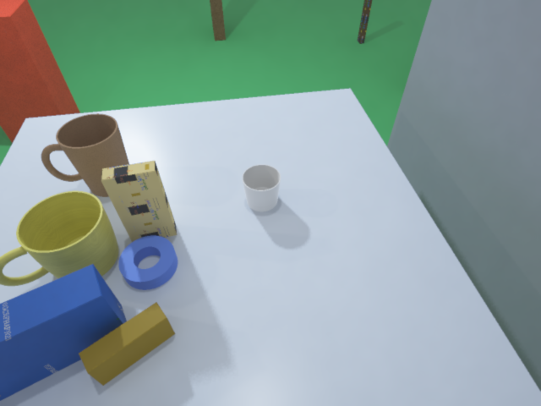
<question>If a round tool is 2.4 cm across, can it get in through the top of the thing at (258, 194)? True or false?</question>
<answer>true</answer>
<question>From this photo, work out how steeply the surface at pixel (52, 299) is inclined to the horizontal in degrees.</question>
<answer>0</answer>
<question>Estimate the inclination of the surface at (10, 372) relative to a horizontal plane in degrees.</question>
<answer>90</answer>
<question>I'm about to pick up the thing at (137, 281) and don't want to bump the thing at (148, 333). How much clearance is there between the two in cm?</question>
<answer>4.2</answer>
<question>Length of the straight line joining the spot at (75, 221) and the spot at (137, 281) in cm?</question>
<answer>12.7</answer>
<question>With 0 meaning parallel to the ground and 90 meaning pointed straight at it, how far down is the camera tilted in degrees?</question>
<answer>47</answer>
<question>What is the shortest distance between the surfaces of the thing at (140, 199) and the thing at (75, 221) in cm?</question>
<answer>1.2</answer>
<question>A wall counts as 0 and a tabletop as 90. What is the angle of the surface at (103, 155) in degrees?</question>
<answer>4</answer>
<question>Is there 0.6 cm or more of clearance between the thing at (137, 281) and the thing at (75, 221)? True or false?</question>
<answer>true</answer>
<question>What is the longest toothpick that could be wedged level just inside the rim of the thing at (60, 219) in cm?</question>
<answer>8.5</answer>
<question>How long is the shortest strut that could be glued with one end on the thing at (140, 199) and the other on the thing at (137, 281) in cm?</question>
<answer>0.7</answer>
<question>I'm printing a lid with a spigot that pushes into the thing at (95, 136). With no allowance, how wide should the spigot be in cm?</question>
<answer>7.4</answer>
